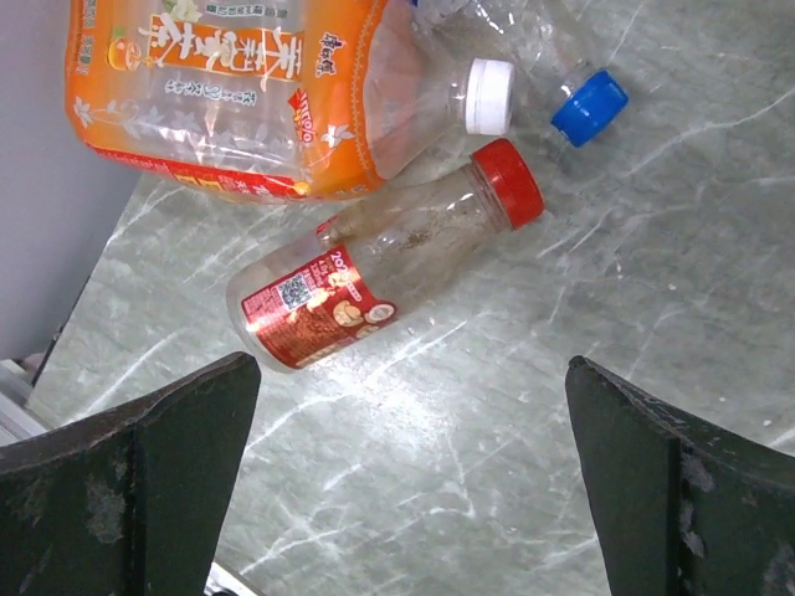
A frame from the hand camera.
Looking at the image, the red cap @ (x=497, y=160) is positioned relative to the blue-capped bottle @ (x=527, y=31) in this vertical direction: down.
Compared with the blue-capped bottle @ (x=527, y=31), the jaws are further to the left in the image.
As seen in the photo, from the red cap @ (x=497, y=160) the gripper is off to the left.
